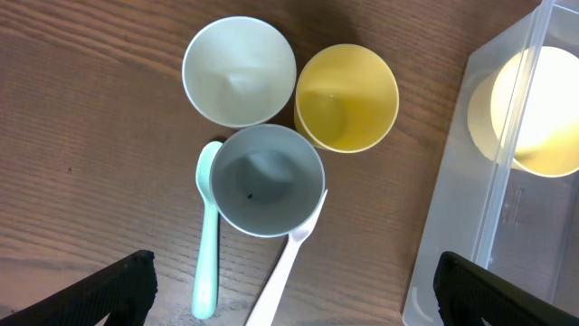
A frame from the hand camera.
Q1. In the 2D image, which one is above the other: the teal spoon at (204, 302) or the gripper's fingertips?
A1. The gripper's fingertips appear above the teal spoon at (204, 302) in the 2D image.

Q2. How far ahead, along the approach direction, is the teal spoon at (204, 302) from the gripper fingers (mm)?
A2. About 111 millimeters.

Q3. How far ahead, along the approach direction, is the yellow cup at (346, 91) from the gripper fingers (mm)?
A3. About 206 millimeters.

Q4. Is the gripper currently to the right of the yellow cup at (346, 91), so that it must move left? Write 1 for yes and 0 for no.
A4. 0

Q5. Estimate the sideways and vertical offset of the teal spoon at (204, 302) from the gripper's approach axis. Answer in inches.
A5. The gripper should go 3.1 inches to the left and 6.2 inches down.

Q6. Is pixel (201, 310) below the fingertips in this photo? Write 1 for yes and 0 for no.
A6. 1.

